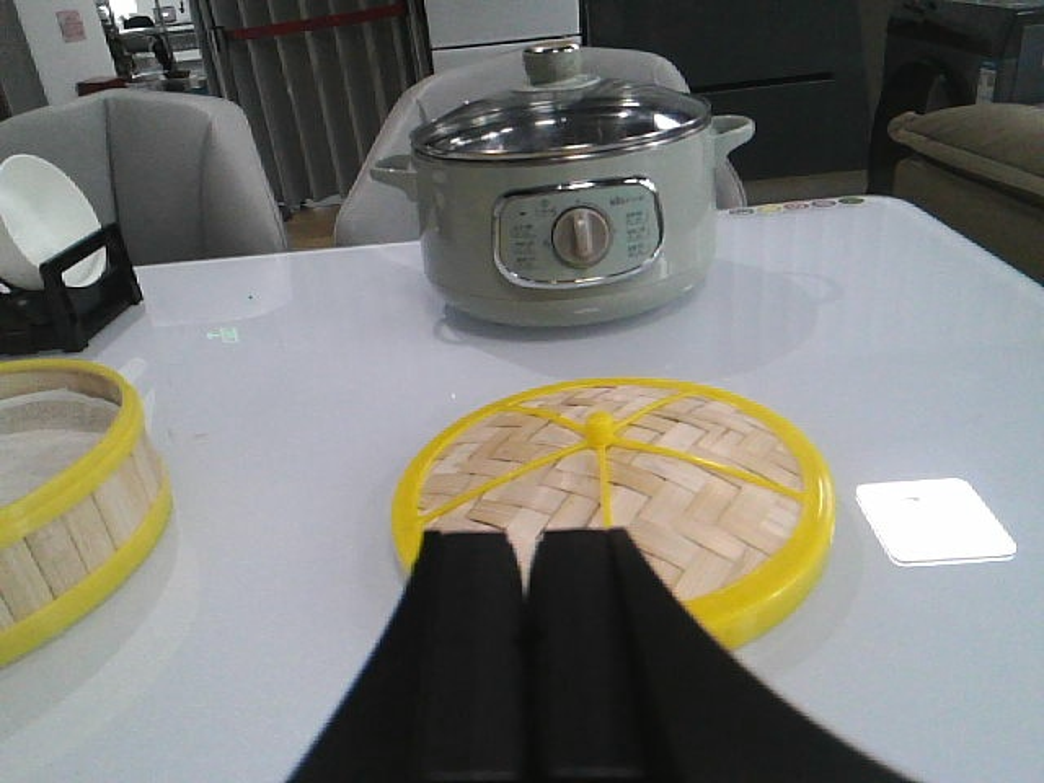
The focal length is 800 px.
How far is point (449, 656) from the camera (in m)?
0.09
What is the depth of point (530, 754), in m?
0.08
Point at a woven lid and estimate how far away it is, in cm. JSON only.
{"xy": [715, 485], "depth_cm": 37.6}
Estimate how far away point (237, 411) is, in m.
0.56
